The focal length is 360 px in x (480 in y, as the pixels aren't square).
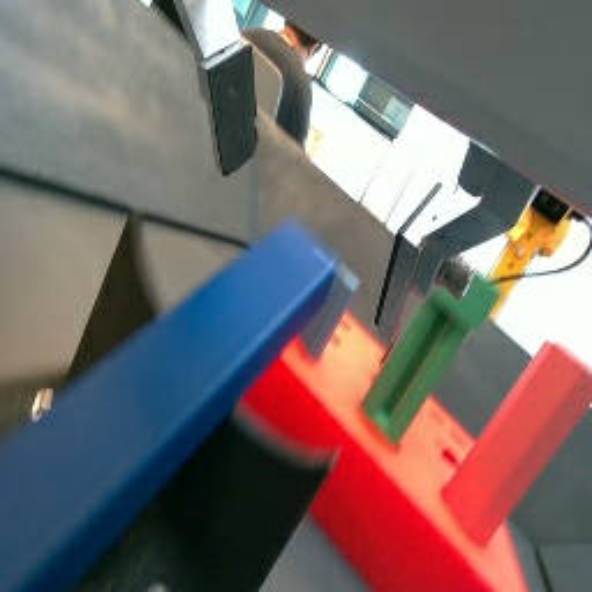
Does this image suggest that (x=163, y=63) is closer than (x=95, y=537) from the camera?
No

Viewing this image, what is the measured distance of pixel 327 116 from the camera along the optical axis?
8.025 feet

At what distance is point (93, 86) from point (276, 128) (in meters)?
0.35

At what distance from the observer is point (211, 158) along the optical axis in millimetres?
519

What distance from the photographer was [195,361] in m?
0.12

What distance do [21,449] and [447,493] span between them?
0.754 ft

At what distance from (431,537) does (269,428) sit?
105 mm

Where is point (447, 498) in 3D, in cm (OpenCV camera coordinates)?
(10.1, 9.8, 23.0)

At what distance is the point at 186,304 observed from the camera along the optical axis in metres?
0.14

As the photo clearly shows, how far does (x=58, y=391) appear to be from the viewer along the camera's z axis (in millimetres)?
165

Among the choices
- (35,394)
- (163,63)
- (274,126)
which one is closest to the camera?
(35,394)

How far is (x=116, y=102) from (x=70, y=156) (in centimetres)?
8.1

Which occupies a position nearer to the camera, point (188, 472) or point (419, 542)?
point (188, 472)

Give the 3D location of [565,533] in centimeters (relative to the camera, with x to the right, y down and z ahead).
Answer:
(33.5, 21.7, 43.5)

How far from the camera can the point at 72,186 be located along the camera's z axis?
1.040 feet

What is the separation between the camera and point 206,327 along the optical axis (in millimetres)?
131

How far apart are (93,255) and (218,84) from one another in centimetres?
18.8

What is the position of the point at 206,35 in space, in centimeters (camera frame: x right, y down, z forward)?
(-3.1, -7.4, 13.5)

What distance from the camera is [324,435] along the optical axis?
22.1cm

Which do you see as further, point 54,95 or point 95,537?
point 54,95

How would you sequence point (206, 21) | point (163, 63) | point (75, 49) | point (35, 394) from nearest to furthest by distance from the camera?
point (206, 21) < point (35, 394) < point (75, 49) < point (163, 63)

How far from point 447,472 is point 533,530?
27.8 cm

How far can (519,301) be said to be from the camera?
80.28 inches
